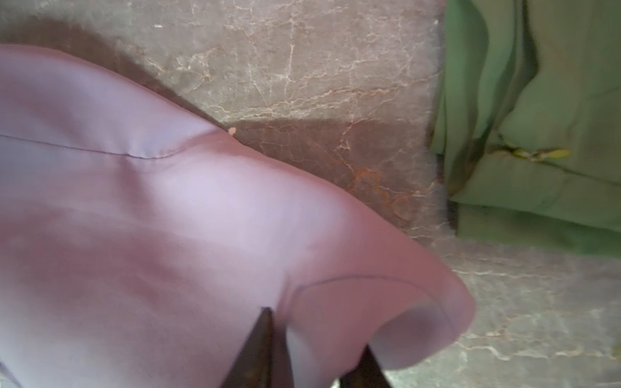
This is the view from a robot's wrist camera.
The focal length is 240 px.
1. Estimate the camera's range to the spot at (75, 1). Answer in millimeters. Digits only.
183
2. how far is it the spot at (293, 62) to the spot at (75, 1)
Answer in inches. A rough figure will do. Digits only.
8
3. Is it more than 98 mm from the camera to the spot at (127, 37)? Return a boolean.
true
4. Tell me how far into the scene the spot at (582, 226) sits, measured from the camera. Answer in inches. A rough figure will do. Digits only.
5
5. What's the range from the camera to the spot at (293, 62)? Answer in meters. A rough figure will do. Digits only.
0.16
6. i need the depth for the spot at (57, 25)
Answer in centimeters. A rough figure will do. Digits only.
18
